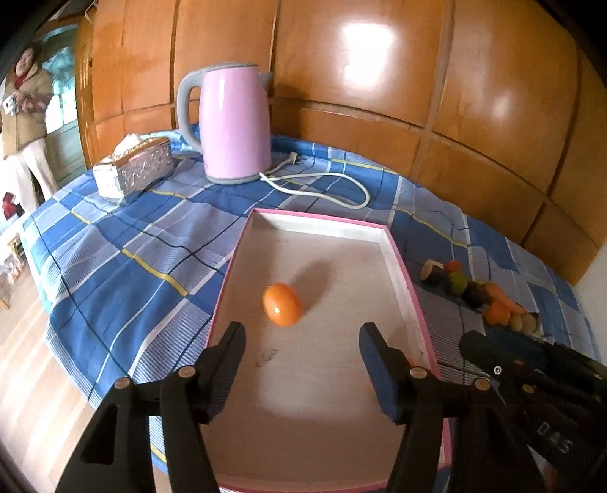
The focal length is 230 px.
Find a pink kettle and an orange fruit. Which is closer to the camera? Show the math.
Pink kettle: at (232, 144), depth: about 37.3 cm
Orange fruit: at (281, 302), depth: about 19.2 cm
Depths: 19.2 < 37.3
Closer: orange fruit
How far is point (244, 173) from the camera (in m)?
0.412
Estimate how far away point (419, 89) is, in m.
0.343
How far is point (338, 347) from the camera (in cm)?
20.0
